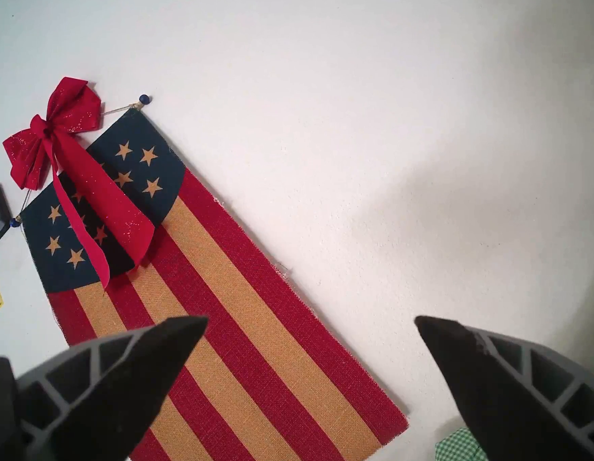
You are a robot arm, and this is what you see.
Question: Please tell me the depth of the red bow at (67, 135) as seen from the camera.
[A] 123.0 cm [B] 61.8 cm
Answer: [B] 61.8 cm

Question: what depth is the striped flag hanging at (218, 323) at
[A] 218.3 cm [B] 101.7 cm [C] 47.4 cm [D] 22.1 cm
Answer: [C] 47.4 cm

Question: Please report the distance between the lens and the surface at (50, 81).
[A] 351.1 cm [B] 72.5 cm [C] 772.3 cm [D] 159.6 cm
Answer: [B] 72.5 cm

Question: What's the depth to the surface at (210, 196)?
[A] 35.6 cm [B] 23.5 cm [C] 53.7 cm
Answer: [C] 53.7 cm

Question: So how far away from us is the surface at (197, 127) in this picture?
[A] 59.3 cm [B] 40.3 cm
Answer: [A] 59.3 cm

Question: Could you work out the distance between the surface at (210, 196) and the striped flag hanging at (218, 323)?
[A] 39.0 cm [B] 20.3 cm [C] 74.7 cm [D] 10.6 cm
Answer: [B] 20.3 cm

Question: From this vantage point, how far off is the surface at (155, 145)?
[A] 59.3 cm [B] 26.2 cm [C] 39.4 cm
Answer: [A] 59.3 cm

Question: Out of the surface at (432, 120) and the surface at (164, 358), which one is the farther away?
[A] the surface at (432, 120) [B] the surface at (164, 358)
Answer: [A] the surface at (432, 120)

